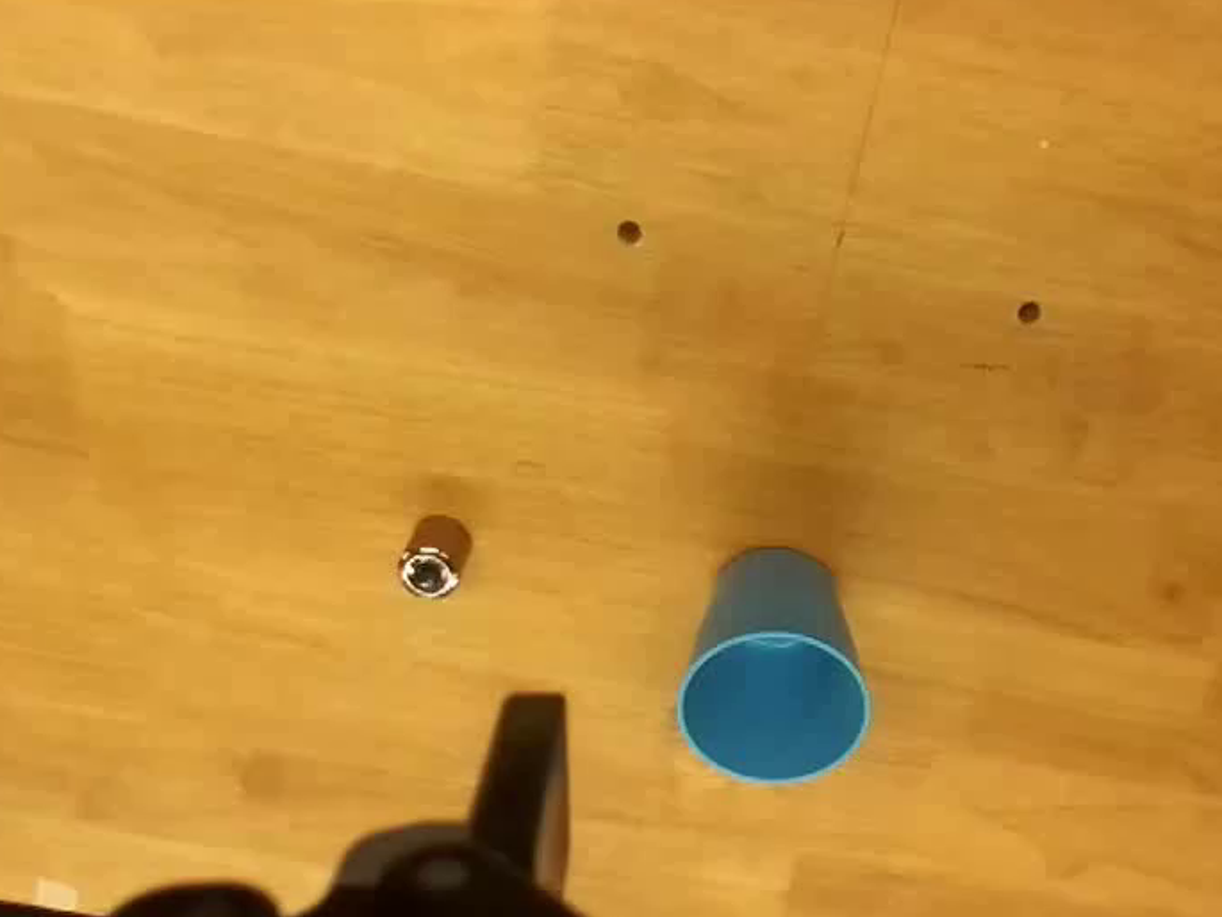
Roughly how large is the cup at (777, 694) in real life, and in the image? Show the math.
True span: about 9.9 cm
Edge pixels: (749, 780), (821, 564)
Span in pixels = sqrt((821 - 749)^2 + (780 - 564)^2) = 228 px
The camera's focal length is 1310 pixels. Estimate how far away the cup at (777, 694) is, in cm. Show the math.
Depth = focal length * true span / span in pixels = 1310 * 9.9 / 228 = 56.9 cm
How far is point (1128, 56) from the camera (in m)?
0.462
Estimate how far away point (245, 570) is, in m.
0.613
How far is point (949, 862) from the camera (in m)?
0.678
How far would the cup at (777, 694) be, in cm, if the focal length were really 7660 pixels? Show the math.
Depth = focal length * true span / span in pixels = 7660 * 9.9 / 228 = 332.6 cm
